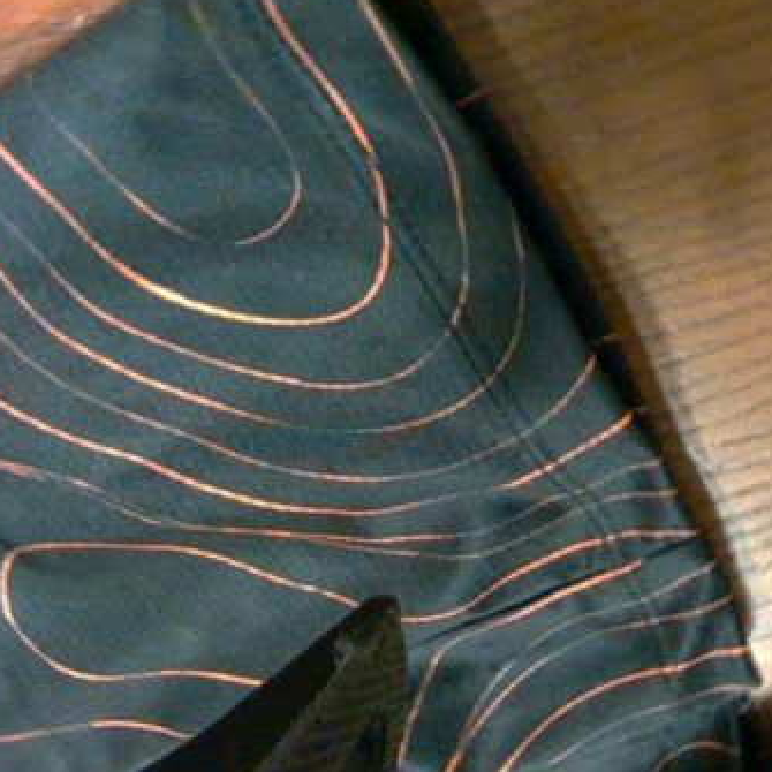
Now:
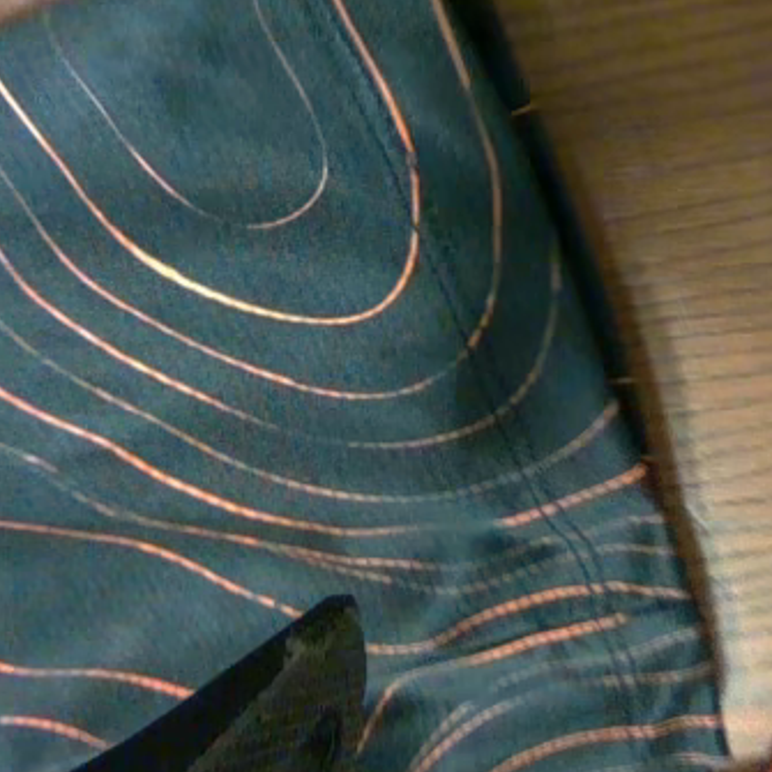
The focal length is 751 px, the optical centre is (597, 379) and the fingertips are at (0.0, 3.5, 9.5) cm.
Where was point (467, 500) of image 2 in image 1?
[473, 469]
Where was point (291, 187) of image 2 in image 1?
[269, 202]
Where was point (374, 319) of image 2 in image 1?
[361, 312]
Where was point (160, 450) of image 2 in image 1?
[190, 460]
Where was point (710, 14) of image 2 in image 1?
out of view
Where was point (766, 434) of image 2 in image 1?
[752, 372]
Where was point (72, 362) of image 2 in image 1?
[101, 391]
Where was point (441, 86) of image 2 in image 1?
[387, 87]
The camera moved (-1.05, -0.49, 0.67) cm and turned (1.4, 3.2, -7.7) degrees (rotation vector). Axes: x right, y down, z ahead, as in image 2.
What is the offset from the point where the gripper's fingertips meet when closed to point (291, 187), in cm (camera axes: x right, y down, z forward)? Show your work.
In image 1: (269, 202)
Lens distortion: small
Corrected for the turn = (269, 202) rotated by (-1.4, -3.2, 7.7) degrees = (246, 171)
Parallax in x = 246 - 291 = -45 px
Pixels from centre = 246 - 597 = -351 px
Depth = (focal length * move right - pixels from centre * move ahead) / parallax = (751 * (-1.05) - (-351) * 0.67) / (-45) = (-788.55 - (-235.17)) / (-45) = -553.38 / (-45) = 12.3 cm
Right of the camera = (x - centre x) * depth / focal length = (291 - 597) * 12.3 / 751 = -5.0 cm
Down from the camera = (y - centre y) * depth / focal length = (187 - 379) * 12.3 / 751 = -3.1 cm
Offset = (right, down, depth) - fingertips = (-5.0, -3.1, 12.3) - (0.0, 3.5, 9.5) = (-5.0, -6.6, 2.8) cm
If I closed now, would that point be between the fingertips? no
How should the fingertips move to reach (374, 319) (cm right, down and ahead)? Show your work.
In image 1: (361, 312)
Lens distortion: small
Corrected for the turn = (361, 312) rotated by (-1.4, -3.2, 7.7) degrees = (325, 295)
Parallax in x = 325 - 374 = -49 px
Pixels from centre = 325 - 597 = -272 px
Depth = (focal length * move right - pixels from centre * move ahead) / parallax = (751 * (-1.05) - (-272) * 0.67) / (-49) = (-788.55 - (-182.24)) / (-49) = -606.31 / (-49) = 12.4 cm
Right of the camera = (x - centre x) * depth / focal length = (374 - 597) * 12.4 / 751 = -3.7 cm
Down from the camera = (y - centre y) * depth / focal length = (319 - 379) * 12.4 / 751 = -1.0 cm
Offset = (right, down, depth) - fingertips = (-3.7, -1.0, 12.4) - (0.0, 3.5, 9.5) = (-3.7, -4.5, 2.9) cm
If I closed now, would that point be between the fingertips? no
